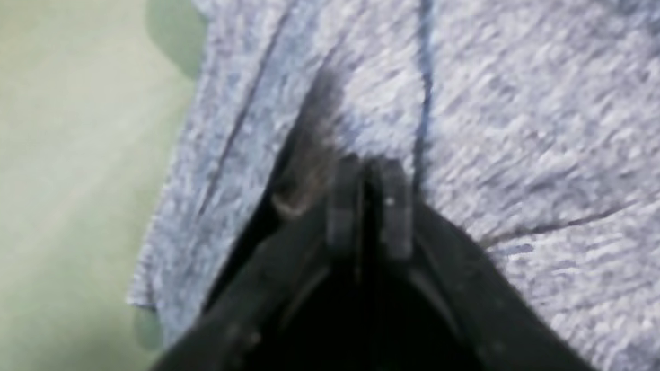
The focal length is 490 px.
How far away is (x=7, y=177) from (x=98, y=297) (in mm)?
41

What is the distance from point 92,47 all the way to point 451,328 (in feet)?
0.429

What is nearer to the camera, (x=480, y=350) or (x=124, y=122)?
(x=480, y=350)

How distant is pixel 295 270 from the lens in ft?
0.273

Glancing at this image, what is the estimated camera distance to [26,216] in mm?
137

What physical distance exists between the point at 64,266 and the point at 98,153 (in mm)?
32

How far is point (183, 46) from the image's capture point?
5.96 inches

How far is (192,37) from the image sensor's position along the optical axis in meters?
0.152

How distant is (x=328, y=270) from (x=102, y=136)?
0.089 m

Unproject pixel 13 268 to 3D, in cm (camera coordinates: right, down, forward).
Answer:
(-8.2, 2.2, 13.3)

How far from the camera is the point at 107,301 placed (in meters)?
0.133

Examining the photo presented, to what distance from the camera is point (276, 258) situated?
0.289ft

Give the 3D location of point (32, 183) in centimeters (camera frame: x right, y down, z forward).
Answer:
(-7.9, 0.0, 13.9)

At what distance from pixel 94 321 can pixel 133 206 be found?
0.105ft

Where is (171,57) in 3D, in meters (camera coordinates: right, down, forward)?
(-0.045, -0.036, 0.150)

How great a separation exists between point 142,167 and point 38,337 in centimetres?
5.1

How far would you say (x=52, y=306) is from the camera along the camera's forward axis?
13.2cm

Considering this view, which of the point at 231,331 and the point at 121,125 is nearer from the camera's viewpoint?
the point at 231,331

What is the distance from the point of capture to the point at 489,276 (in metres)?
0.079

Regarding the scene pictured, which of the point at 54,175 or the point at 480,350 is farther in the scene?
the point at 54,175

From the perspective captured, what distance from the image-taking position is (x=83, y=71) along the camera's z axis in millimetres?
147
